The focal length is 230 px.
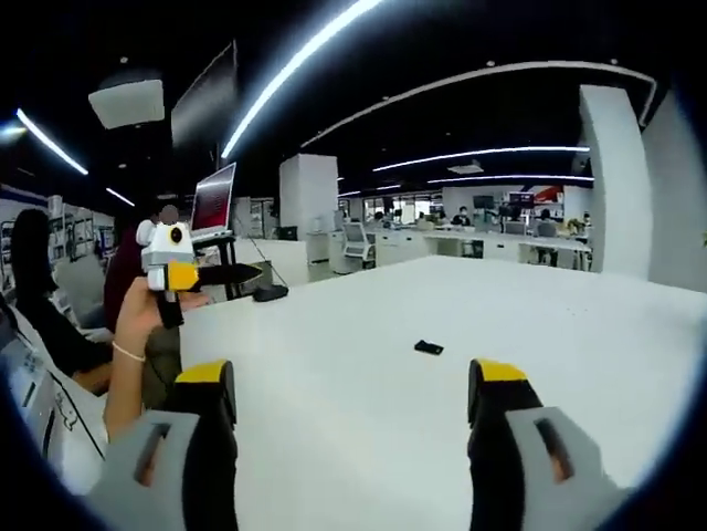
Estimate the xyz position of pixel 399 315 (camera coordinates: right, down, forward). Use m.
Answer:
(0.093, 0.102, 0.453)

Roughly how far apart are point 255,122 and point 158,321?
417.1 centimetres

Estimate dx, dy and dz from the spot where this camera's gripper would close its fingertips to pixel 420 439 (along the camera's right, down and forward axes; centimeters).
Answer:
(4.9, 10.2, 3.3)

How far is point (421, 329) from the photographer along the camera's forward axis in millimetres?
386

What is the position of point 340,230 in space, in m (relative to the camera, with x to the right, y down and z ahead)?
(-0.219, -0.620, 4.212)

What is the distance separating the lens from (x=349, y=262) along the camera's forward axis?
3.978 m

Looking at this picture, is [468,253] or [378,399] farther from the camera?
[468,253]

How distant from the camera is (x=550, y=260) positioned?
3.290 metres

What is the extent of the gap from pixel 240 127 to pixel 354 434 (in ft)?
12.905

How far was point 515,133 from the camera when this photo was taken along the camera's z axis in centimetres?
295.4

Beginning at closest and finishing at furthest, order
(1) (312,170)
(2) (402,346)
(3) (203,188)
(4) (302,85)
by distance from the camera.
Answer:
(2) (402,346), (3) (203,188), (4) (302,85), (1) (312,170)

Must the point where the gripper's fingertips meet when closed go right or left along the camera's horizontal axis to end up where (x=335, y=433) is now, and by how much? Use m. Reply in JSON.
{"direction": "left", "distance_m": 0.028}

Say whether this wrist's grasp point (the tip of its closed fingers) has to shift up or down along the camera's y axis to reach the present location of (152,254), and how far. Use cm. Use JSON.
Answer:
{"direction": "up", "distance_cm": 6.8}

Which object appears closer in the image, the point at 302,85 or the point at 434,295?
the point at 434,295

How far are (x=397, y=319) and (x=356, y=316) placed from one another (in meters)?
0.082

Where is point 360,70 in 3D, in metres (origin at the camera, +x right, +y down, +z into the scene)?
(0.093, -2.302, 2.055)

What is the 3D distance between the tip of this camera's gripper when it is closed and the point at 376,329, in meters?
0.281

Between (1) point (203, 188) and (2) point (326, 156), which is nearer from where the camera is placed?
(1) point (203, 188)

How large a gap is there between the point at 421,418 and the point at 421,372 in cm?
8.2

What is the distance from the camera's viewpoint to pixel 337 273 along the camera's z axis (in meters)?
4.205

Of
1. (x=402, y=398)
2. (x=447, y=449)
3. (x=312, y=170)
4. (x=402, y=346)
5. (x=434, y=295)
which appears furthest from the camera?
(x=312, y=170)

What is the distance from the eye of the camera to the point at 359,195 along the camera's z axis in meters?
5.673

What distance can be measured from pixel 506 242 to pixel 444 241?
1.103m

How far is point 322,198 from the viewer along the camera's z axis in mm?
5143

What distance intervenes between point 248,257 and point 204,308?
1.621 metres

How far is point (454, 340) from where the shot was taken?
33.3cm

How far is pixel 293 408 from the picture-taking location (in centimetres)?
21.1
